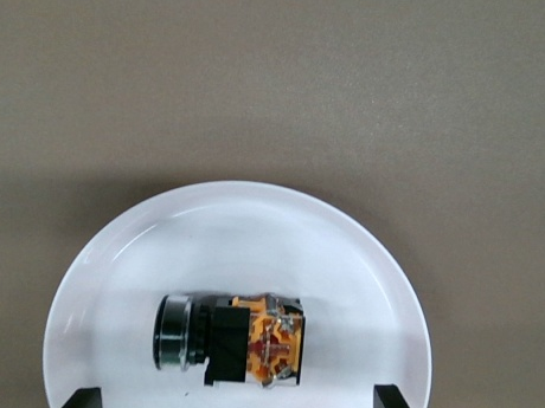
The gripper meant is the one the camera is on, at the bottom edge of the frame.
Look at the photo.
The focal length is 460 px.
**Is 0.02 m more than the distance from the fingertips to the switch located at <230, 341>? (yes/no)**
No.

